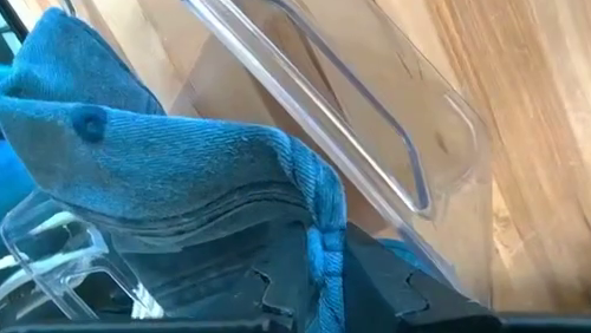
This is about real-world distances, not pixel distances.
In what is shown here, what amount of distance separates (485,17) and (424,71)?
0.031 metres

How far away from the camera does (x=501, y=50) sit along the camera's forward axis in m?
0.149

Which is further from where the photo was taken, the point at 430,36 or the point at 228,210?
the point at 430,36

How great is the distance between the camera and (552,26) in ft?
0.452

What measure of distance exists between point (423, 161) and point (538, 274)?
7.9 cm

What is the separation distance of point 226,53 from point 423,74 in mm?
109

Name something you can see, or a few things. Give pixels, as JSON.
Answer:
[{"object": "clear bin", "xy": [377, 135]}]

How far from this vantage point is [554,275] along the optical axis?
18.3 centimetres

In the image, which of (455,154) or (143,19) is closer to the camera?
(455,154)

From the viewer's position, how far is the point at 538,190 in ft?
0.552

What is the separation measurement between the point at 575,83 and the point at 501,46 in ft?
0.095

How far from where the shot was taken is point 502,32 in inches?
5.75

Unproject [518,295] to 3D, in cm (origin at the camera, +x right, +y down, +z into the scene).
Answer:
(11.6, 6.7, 19.9)

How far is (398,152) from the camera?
0.634 feet

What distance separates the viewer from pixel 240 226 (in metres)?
0.120

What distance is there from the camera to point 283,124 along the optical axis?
221 mm

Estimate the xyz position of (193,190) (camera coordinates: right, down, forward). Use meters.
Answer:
(-0.030, 0.007, 0.113)

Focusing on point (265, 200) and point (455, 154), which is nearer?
point (265, 200)
